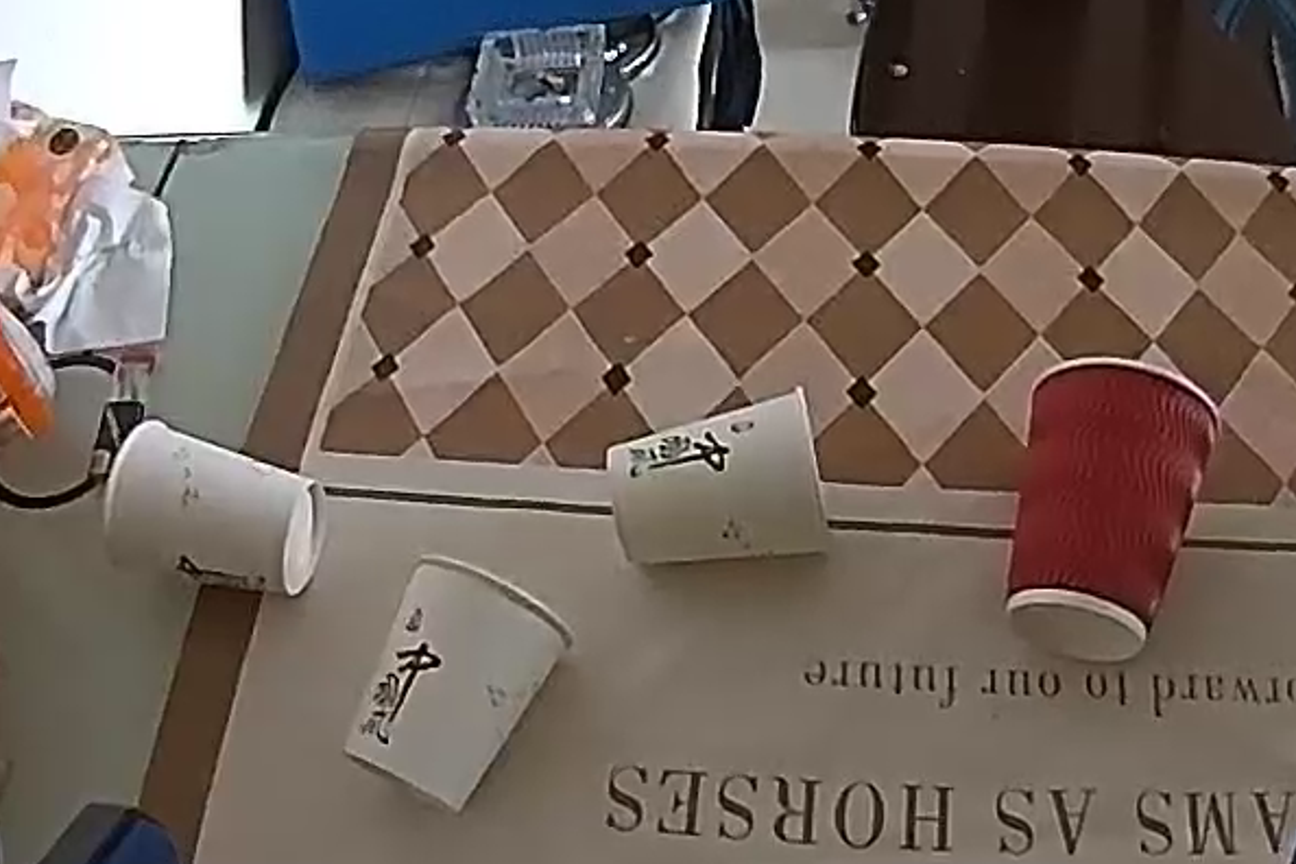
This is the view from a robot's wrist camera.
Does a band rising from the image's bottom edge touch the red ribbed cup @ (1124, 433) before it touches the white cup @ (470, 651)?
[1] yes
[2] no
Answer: 2
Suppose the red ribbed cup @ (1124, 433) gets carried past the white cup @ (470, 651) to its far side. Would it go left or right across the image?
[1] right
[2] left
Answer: 2
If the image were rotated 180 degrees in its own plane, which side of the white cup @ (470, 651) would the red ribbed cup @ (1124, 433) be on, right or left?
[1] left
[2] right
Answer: 1
